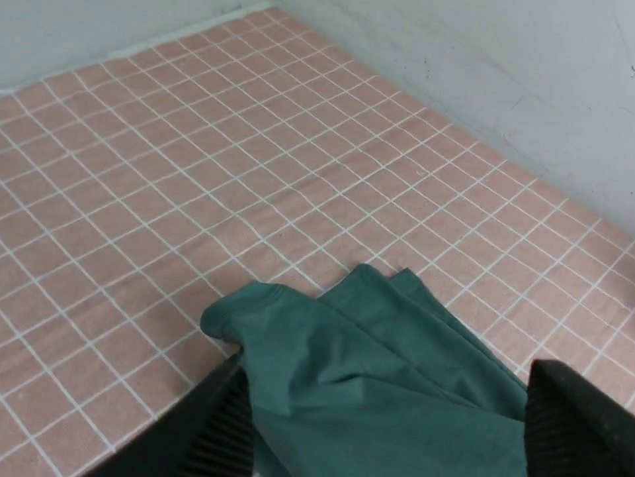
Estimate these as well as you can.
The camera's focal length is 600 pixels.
[request] If I'm looking through this camera, how far away is point (63, 87)? A rough figure will do.
[reply] 81 centimetres
[request] am i right that point (529, 126) is further from camera than point (284, 452)
(yes/no)
[reply] yes
[request] Farther one, point (176, 339) or point (497, 99)?
[reply] point (497, 99)
[request] From where this photo was taken, how far away is point (434, 451)? A rough figure will do.
[reply] 48 centimetres
[request] Find the real distance, not the image one, between point (284, 452) and point (434, 451). A rough figure will do.
[reply] 12 centimetres
